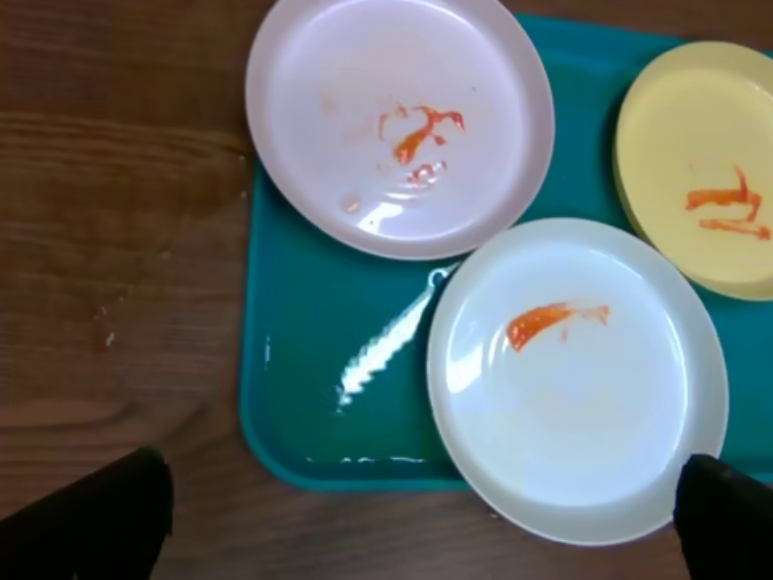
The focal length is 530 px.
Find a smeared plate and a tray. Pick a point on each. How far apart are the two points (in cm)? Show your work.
Smeared plate: pixel (577, 416), depth ≈ 31.3 cm
Tray: pixel (342, 300), depth ≈ 30.8 cm
Gap in the image plane ≈ 15.6 cm
Depth gap = 31.3 − 30.8 = 0.5 cm
Total distance = √(gap in the image plane² + depth gap²) = √(15.6² + 0.5²) = 15.6 cm
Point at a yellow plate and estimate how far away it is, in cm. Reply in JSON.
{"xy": [731, 155], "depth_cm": 37.5}
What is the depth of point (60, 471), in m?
0.266
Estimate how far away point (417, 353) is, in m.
0.311
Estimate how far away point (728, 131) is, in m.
0.378
